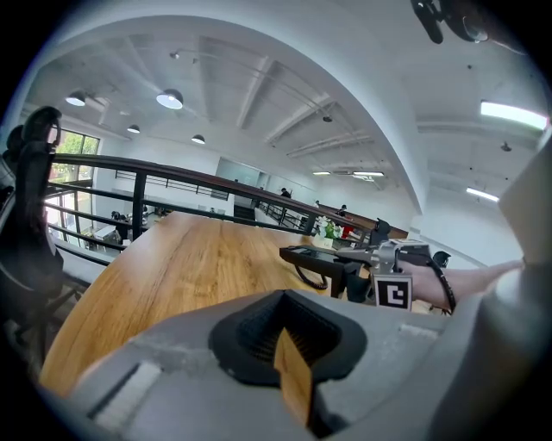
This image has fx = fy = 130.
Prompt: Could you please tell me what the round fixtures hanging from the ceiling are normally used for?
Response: Lighting the room

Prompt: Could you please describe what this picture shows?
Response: A fisheye view from a gripper shows a wooden table beside a dark railing in a bright, white-walled room, with a person's arm and another device bearing a black-and-white square marker on the right.

Prompt: What's the distance to the surface at (383,124) from the camera position, in mm? Roughly is fine. Digits only.
Response: 1070

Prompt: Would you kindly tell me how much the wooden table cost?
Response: I can't tell from the photo how much the table cost.

